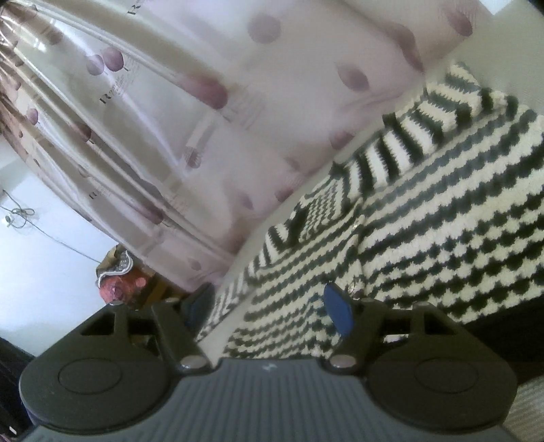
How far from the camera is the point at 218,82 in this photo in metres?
0.525

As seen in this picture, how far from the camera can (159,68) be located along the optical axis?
509 millimetres

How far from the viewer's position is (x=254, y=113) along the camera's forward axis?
559mm

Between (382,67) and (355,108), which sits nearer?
(382,67)

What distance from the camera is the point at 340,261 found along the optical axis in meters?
0.254

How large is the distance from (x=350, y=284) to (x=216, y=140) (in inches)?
23.85

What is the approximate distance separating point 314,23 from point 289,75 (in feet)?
0.459

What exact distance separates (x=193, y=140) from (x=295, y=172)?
32.9cm

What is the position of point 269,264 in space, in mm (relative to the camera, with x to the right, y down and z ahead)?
(3, 69, 453)

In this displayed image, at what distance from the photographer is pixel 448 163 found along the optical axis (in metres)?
0.193

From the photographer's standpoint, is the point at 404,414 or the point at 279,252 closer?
the point at 404,414

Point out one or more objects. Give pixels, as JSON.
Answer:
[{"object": "curtain", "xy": [211, 112]}]

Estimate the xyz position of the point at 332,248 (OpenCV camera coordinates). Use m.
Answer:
(0.077, 0.026, 0.293)

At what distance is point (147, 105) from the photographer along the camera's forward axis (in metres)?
0.679

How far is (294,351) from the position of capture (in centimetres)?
21.4

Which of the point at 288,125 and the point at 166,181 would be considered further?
the point at 166,181

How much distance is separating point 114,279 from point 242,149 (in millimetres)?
942

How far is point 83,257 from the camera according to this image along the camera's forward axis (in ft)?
4.501
